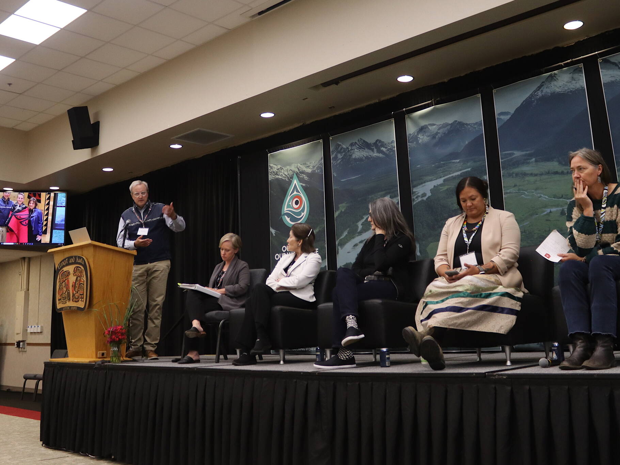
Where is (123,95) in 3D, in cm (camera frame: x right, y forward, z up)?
(-217, 664, 159)

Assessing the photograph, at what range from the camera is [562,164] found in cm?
441

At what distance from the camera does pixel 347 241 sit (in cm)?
572

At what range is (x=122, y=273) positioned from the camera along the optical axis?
15.1 feet

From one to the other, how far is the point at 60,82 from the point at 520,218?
203 inches

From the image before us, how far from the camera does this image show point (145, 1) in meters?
4.93

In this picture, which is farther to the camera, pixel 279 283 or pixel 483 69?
pixel 483 69

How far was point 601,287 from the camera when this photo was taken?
2.26 meters

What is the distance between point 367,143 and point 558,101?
1.83m

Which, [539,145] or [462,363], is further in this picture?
[539,145]

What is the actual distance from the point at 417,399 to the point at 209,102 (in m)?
4.21

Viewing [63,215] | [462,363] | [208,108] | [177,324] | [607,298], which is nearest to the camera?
[607,298]

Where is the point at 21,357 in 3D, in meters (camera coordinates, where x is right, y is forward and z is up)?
(-4.91, 9.74, -2.12)

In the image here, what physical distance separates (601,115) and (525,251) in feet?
6.12

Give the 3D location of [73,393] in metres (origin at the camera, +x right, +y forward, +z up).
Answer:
(-1.72, 4.14, -1.17)

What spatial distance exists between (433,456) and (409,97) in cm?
392

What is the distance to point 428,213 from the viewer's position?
5.15 m

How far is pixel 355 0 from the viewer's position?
4.64 m

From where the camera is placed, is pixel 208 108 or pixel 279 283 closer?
pixel 279 283

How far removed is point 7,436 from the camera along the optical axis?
15.6 feet

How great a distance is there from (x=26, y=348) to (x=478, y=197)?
898 centimetres

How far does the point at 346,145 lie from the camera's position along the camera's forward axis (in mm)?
5822

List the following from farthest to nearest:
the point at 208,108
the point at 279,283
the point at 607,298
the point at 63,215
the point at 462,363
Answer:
the point at 63,215, the point at 208,108, the point at 279,283, the point at 462,363, the point at 607,298
